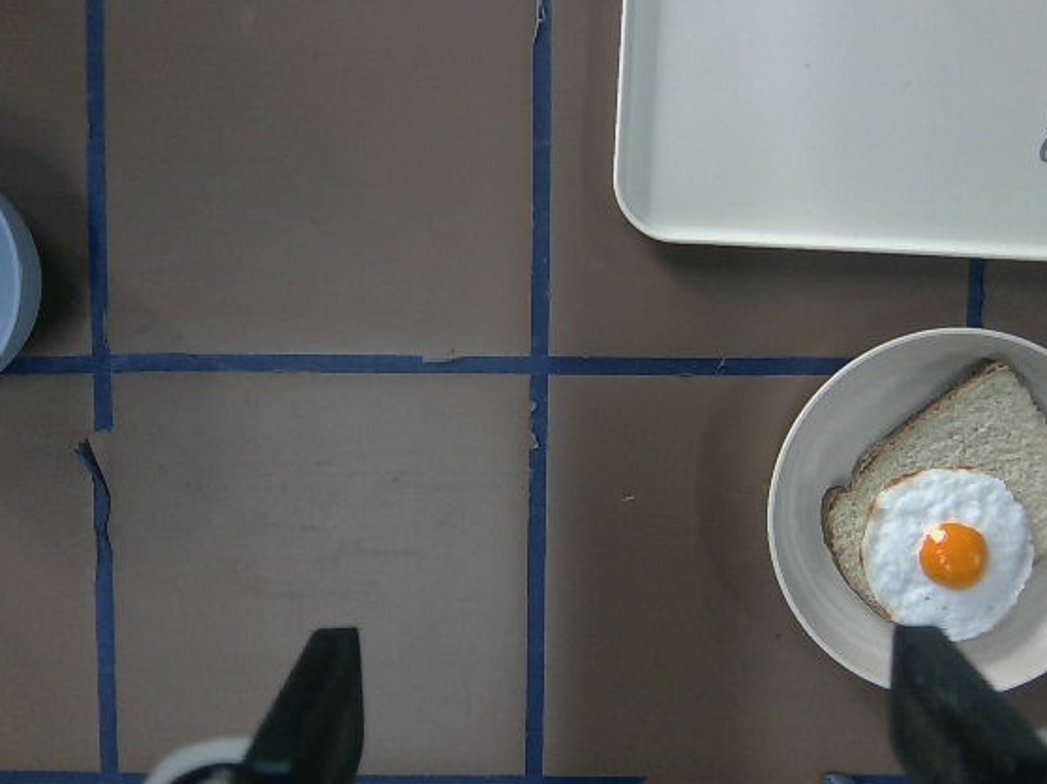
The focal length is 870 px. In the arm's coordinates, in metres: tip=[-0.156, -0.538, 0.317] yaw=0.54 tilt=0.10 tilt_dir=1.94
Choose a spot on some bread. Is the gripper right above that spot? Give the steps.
Bread: pixel (986, 426)
Where the gripper would land: (569, 435)
Error right in the image ~ 0.220 m
Error up in the image ~ 0.003 m
Image right, in the arm's axes = (cos(yaw), sin(yaw)) = (cos(0.54), sin(0.54)) = (0.858, 0.514)
Image up, in the arm's axes = (-sin(yaw), cos(yaw)) = (-0.514, 0.858)
Move = error right * image right + error up * image up = 0.220 * (0.858, 0.514) + 0.003 * (-0.514, 0.858) = (0.187, 0.116) m
New position = tip + move = (-0.156, -0.538) + (0.187, 0.116) = (0.031, -0.422) m
Distance to move = sqrt(0.187**2 + 0.116**2) = 0.220 m
Lined up (within 0.02 m)? 0.220 >= 0.02, so no
